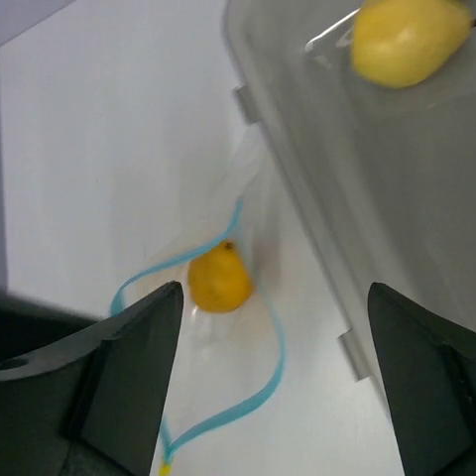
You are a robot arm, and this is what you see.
**Question:** Is the yellow lemon near (409, 40) left or right of the gripper, and by how much? Use inches.
**Answer:** For the yellow lemon near (409, 40): 3.8 inches to the right.

**Question:** How far back from the lens is the yellow lemon near (409, 40)? Use inches.
**Answer:** It's about 10.9 inches away.

